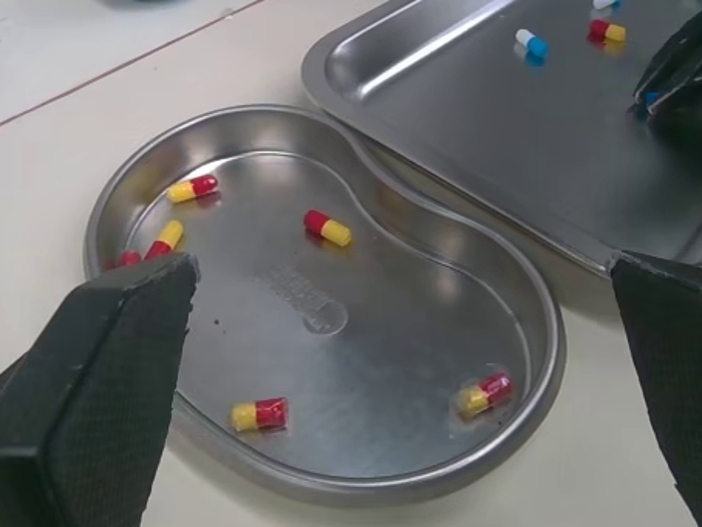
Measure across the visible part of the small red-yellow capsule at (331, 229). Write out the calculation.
Real size: about 2.1 cm
Endpoints: (304, 216), (350, 239)
Size in pixels = sqrt((350 - 304)^2 + (239 - 216)^2) = 51 px
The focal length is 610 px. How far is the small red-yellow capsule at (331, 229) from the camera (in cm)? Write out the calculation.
Depth = focal length * real size / size in pixels = 610 * 2.1 / 51 = 25.1 cm
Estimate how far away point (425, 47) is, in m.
0.324
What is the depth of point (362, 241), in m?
0.232
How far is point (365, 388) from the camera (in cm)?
18.9
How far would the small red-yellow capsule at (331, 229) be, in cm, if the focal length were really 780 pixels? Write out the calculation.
Depth = focal length * real size / size in pixels = 780 * 2.1 / 51 = 32.1 cm
